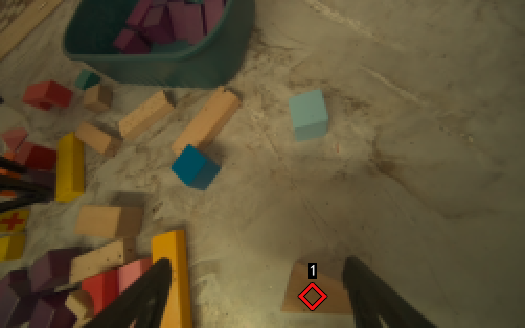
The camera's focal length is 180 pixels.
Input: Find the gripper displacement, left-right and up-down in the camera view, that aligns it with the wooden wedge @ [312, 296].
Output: right by 3.5 centimetres / down by 4.1 centimetres
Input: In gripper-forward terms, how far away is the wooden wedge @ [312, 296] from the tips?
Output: approx. 1.0 centimetres
